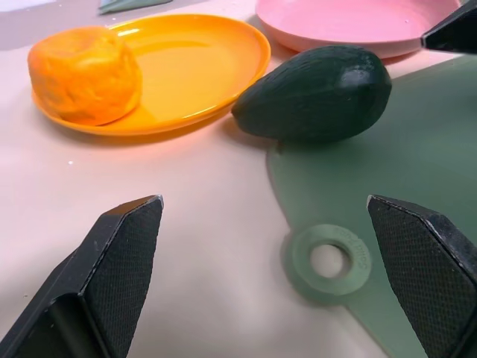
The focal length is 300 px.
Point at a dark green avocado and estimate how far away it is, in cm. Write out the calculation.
Pixel: (329, 93)
Edges: (241, 93), (389, 93)
Span in pixels = 389 - 241 = 148 px
True span ≈ 8.3 cm
Depth = focal length × true span / span in pixels = 300 × 8.3 / 148 = 16.8 cm
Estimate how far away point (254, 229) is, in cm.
15.3
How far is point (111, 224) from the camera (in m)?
0.07
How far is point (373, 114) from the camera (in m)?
0.16
